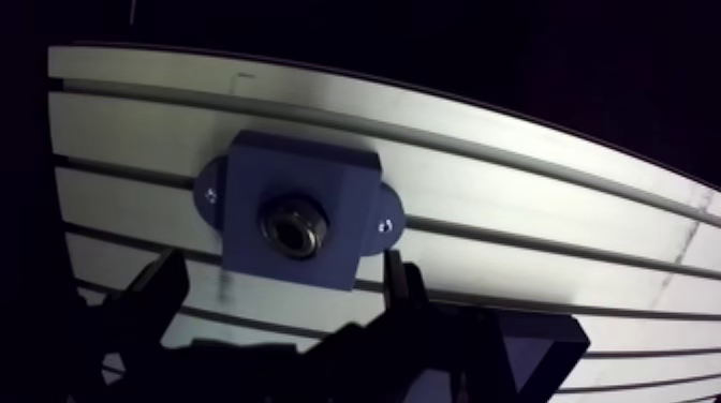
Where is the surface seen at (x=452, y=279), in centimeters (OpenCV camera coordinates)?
(6.2, 4.3, 25.8)

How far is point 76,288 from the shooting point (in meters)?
0.26

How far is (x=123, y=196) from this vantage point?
226 mm

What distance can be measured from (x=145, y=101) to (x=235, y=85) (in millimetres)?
55

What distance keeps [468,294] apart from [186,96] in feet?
0.70

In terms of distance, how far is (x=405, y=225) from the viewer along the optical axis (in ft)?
0.74

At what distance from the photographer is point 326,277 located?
0.734ft

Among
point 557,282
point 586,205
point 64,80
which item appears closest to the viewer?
point 64,80

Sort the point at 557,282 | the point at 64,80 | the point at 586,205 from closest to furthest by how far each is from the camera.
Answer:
the point at 64,80 → the point at 586,205 → the point at 557,282

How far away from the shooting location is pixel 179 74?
194 millimetres

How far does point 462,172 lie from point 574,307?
0.503 feet

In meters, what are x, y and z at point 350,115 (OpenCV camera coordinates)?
(-0.003, -0.050, 0.208)

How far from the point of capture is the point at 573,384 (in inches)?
12.76

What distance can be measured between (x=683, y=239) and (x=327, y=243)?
0.28m

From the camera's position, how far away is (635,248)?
25.2cm

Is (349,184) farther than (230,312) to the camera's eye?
No

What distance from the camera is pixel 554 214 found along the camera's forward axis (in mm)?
238

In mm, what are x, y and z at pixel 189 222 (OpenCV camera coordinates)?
(-101, 6, 235)

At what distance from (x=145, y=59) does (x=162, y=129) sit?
41 millimetres

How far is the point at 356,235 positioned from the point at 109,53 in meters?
0.17

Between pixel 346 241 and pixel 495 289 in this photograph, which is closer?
pixel 346 241

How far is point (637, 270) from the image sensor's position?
0.862ft

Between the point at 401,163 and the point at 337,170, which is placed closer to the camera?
the point at 337,170
